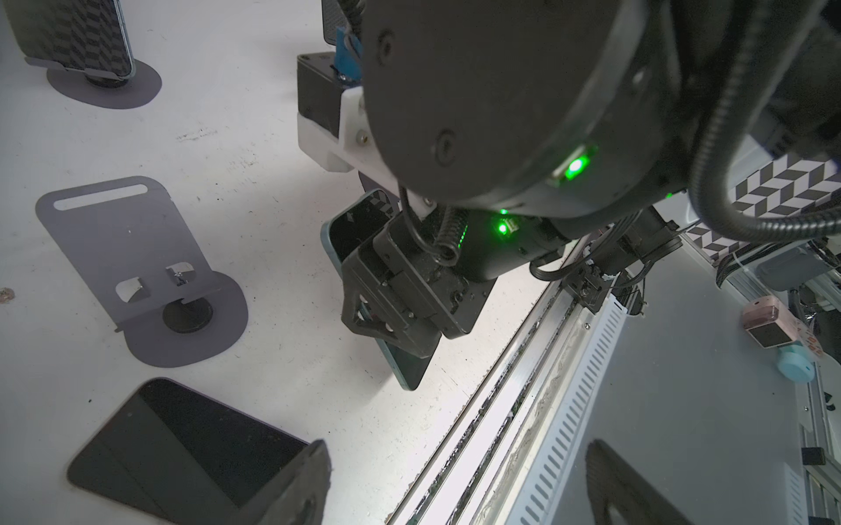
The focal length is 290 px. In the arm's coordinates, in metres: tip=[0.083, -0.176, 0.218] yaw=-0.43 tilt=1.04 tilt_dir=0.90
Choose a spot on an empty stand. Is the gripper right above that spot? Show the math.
Empty stand: pixel (137, 272)
Where the gripper would land: (357, 456)
Error right in the picture ≈ -0.176 m
Error up in the picture ≈ 0.105 m
Picture right, in the arm's axes = (cos(yaw), sin(yaw)) = (cos(-0.43), sin(-0.43)) = (0.909, -0.417)
Picture up, in the arm's axes = (-sin(yaw), cos(yaw)) = (0.417, 0.909)
Move = error right * picture right + error up * picture up = -0.176 * (0.909, -0.417) + 0.105 * (0.417, 0.909) = (-0.116, 0.169) m
New position = tip + move = (0.083, -0.176) + (-0.116, 0.169) = (-0.033, -0.007) m
Length of the move = sqrt((-0.116)^2 + 0.169^2) = 0.205 m
Lined up (within 0.02 m)? 0.205 >= 0.02, so no
